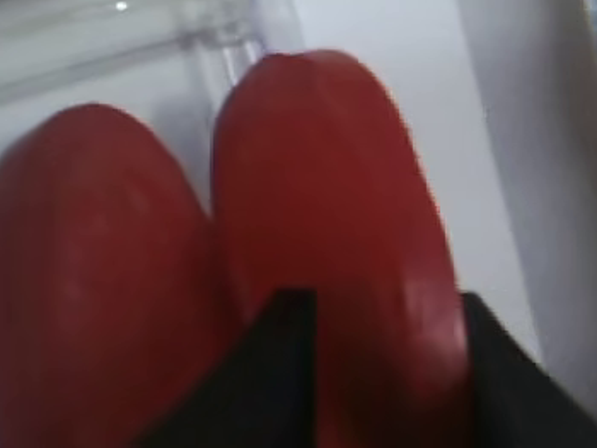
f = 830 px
**Question:** camera to the spot at (92,36) distance pls
Use cm.
**Answer:** 17.3

**Question:** camera to the spot at (307,150) distance pls
Use cm.
**Answer:** 11.1

**Question:** camera to the spot at (369,62) distance pls
Use cm.
**Answer:** 16.4

**Question:** camera to the spot at (120,401) distance pls
Use cm.
**Answer:** 11.7

**Question:** camera to the spot at (121,184) distance pls
Use cm.
**Answer:** 13.4

**Question:** camera to the spot at (331,310) distance pls
Use cm.
**Answer:** 11.0

**Question:** Camera-to-spot at (94,53) range (cm)?
**Answer:** 17.4

**Question:** What is the true 3D distance from the spot at (307,150) to the spot at (120,401) (cm)?
**Answer:** 4.2

